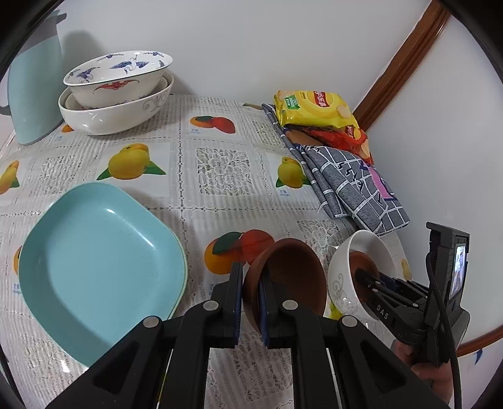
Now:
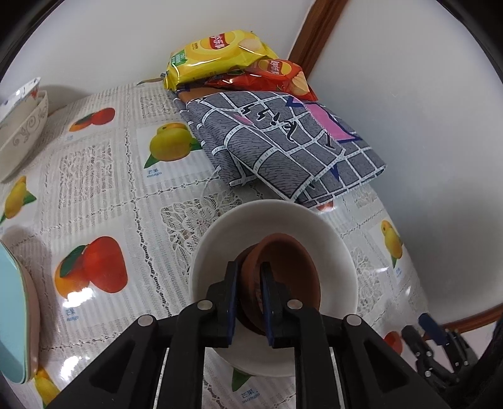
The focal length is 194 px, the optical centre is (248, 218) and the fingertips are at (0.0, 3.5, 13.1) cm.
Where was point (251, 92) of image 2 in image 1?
[340, 151]
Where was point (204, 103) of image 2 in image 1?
[321, 154]
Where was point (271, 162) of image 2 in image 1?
[365, 209]
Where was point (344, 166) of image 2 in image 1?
[386, 217]
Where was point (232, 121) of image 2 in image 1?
[342, 177]
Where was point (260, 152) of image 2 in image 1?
[359, 202]
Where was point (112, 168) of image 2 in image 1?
[250, 177]
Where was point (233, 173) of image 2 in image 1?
[337, 209]
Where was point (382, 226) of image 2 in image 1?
[401, 262]
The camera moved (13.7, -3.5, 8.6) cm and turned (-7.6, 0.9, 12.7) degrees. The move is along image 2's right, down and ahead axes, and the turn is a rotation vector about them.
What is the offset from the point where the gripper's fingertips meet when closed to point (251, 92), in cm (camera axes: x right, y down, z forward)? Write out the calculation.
In image 1: (340, 151)
Lens distortion: too large to triangulate
Depth ~ 23.2 cm
Right of the camera ~ 0.5 cm
Down from the camera ~ -17.9 cm
From the fingertips = (right, down, depth) - fingertips = (0.5, -17.9, 23.2) - (0.0, 3.5, 13.1) = (0.5, -21.4, 10.1) cm
Would closing now pinch that exact spot? no
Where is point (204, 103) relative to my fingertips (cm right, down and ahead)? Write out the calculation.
In image 1: (321, 154)
Lens distortion: too large to triangulate
Depth ~ 19.1 cm
Right of the camera ~ -5.1 cm
Down from the camera ~ -13.3 cm
From the fingertips = (right, down, depth) - fingertips = (-5.1, -13.3, 19.1) - (0.0, 3.5, 13.1) = (-5.1, -16.8, 6.0) cm
Would closing now pinch that exact spot? no
